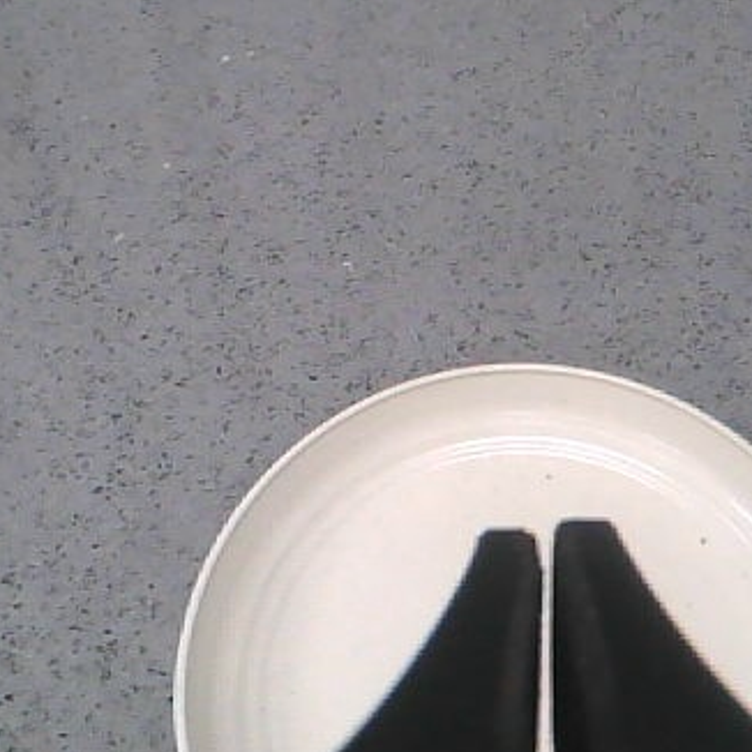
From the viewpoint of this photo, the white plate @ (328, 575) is 349 millimetres away.
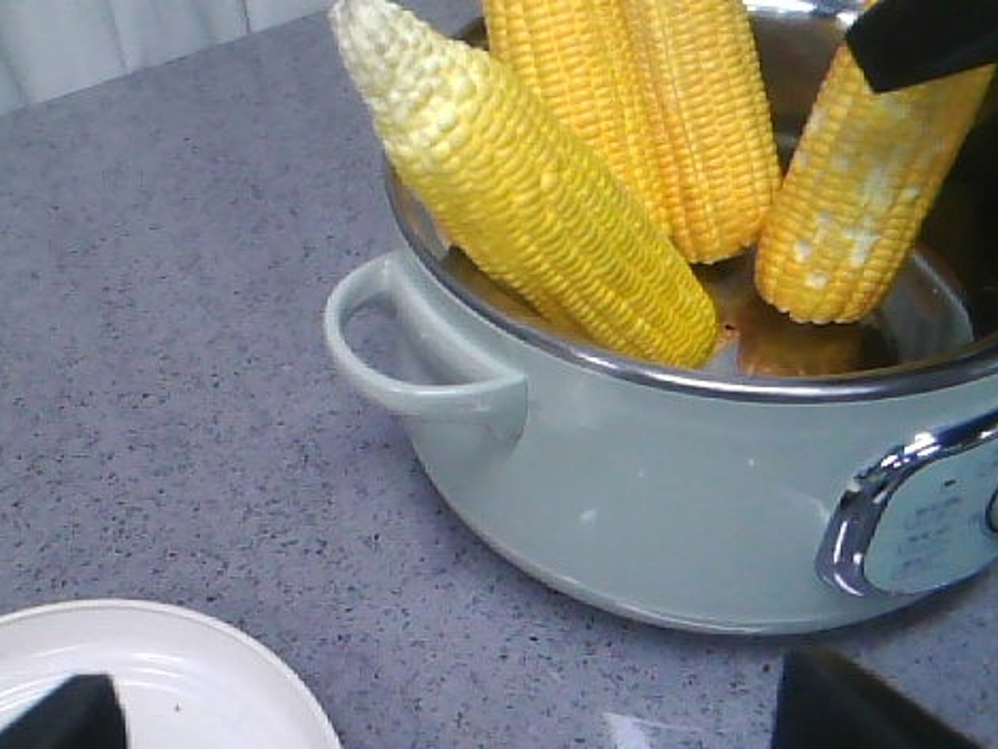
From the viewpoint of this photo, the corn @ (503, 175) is 287 millimetres away.
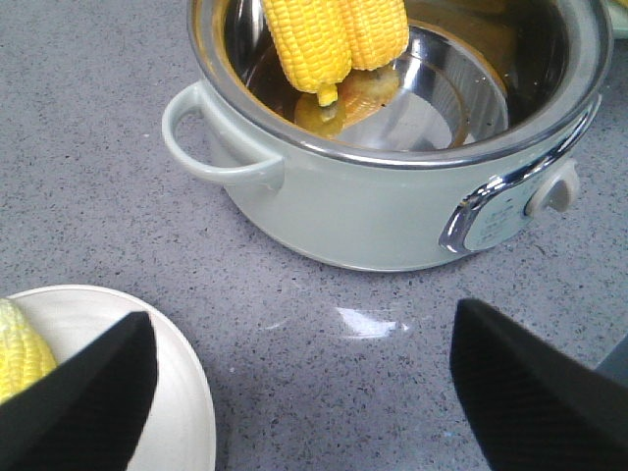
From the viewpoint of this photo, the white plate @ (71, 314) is 309 millimetres away.
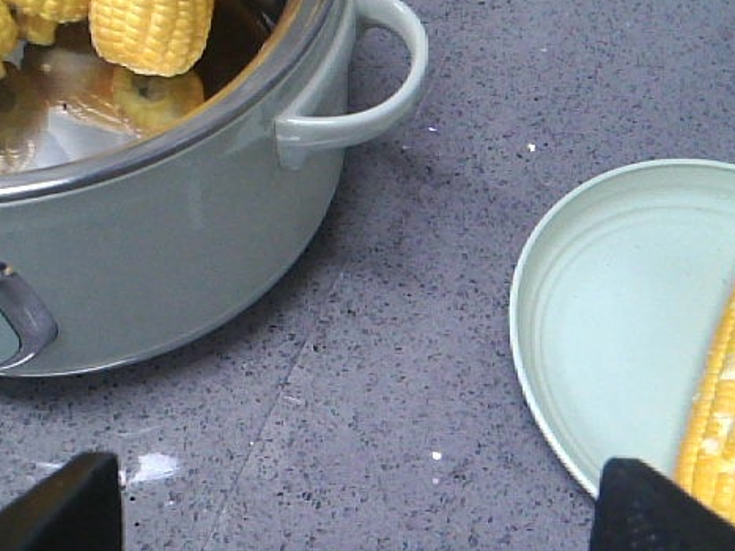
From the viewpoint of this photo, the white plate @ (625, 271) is 374 millimetres away.
